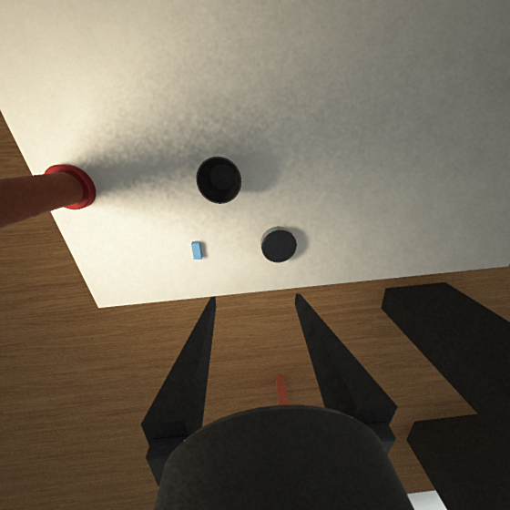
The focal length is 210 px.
Verify: TCP axis passes within 3 cm of the cup located at 219,179. Reply YES or NO.
NO.
How far does the arm still need to advance before the fingertips are even with the cup located at 219,179?
Roughly 35.9 cm.
Gripper-to-point at 258,180 alignment offset, please.
3.0 cm right and 4.9 cm up.
What is the forward (approach-axis) distance from the jaw tips to the can located at 278,244?
Roughly 32.7 cm.
